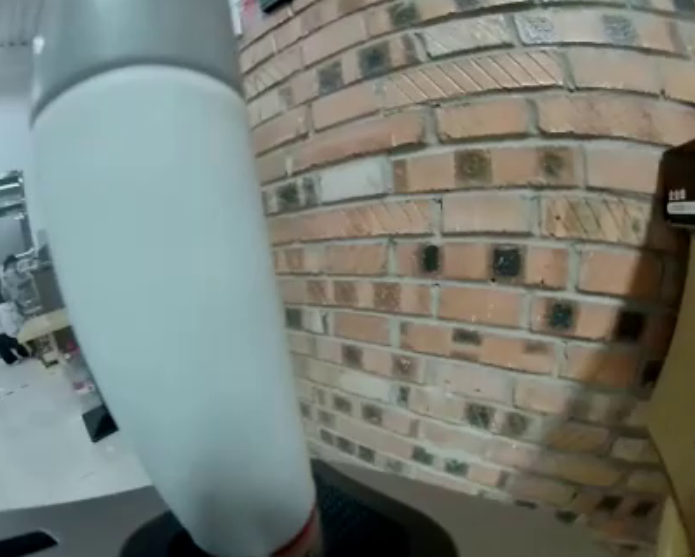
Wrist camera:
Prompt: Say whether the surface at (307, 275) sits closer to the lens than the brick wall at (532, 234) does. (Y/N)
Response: N

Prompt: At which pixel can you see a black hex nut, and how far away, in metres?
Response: not in this picture

